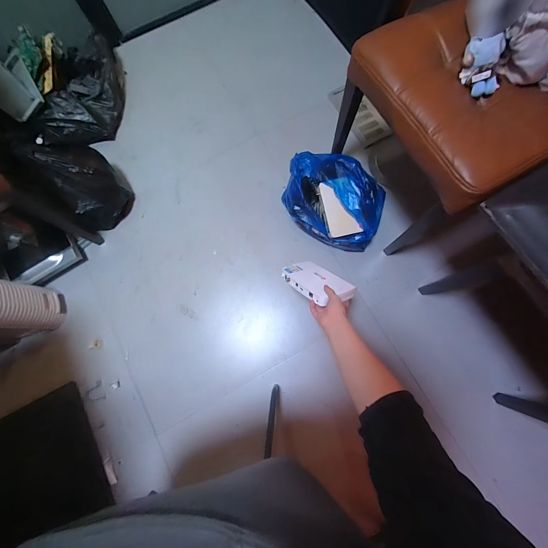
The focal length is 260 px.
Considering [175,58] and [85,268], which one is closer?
[85,268]

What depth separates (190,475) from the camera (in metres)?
0.763

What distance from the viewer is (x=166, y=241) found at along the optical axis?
944 mm

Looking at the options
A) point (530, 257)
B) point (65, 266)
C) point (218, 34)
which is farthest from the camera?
point (218, 34)

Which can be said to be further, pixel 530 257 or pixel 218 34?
pixel 218 34

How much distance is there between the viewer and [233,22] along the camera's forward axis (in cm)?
113.1

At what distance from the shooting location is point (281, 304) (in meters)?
0.886

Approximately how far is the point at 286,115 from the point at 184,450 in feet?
3.967

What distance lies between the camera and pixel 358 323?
0.909 metres

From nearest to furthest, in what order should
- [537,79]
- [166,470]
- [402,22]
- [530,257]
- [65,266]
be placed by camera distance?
[530,257] < [537,79] < [402,22] < [166,470] < [65,266]

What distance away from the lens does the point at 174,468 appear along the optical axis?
2.602 feet

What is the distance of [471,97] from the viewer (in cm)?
52.1

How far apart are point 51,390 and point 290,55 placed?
167.8 centimetres

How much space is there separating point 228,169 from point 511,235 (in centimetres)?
86.1

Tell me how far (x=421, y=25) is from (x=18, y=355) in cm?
147.5

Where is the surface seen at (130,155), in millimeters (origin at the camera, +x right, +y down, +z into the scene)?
(-551, -453, 1001)

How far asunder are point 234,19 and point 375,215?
106.5 centimetres

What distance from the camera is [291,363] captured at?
85.1 cm

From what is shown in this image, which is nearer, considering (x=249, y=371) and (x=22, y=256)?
(x=249, y=371)

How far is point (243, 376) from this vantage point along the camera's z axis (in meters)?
0.854

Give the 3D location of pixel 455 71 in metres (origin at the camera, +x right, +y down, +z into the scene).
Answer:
(0.369, -0.412, 0.532)

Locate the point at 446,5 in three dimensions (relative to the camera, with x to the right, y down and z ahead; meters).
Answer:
(0.382, -0.593, 0.578)

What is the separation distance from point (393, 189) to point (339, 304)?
618 millimetres
